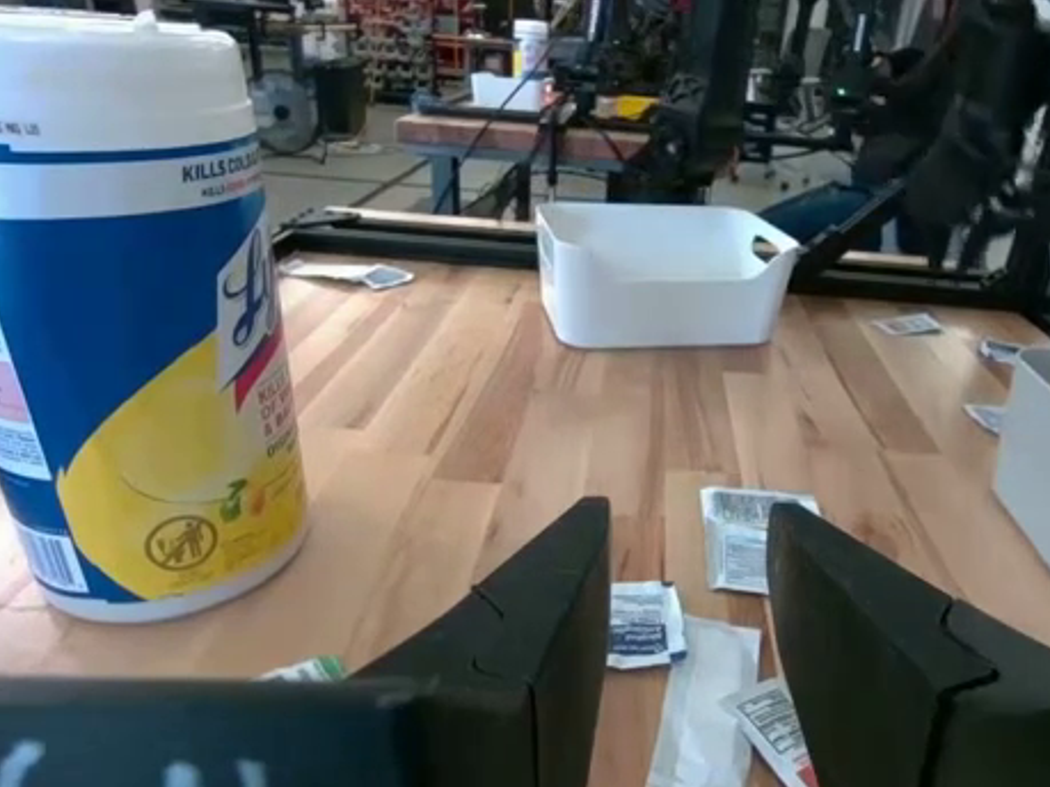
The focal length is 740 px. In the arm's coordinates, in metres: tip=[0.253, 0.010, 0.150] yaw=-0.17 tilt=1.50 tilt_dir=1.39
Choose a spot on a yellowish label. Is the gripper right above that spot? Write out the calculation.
Yellowish label: at (156, 472)
Spot straight below the gripper: below the picture
Error right in the picture ≈ -0.181 m
Error up in the picture ≈ 0.142 m
Picture right, in the arm's axes = (cos(yaw), sin(yaw)) = (cos(-0.17), sin(-0.17)) = (0.986, -0.169)
Picture up, in the arm's axes = (-sin(yaw), cos(yaw)) = (0.169, 0.986)
Move = error right × picture right + error up × picture up = -0.181 × (0.986, -0.169) + 0.142 × (0.169, 0.986) = (-0.154, 0.171) m
Goal = tip + move = (0.253, 0.010) + (-0.154, 0.171) = (0.099, 0.181) m
Length of the move = √((-0.154)² + 0.171²) = 0.230 m
Lined up (within 0.02 m)? 0.230 ≥ 0.02, so no
